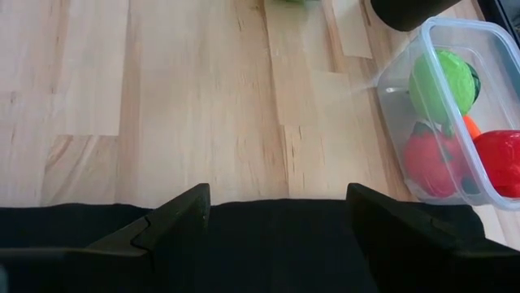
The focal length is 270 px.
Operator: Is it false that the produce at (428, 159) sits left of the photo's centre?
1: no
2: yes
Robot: 2: yes
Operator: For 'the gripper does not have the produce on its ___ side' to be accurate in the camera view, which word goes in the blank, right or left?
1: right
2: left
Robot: 2: left
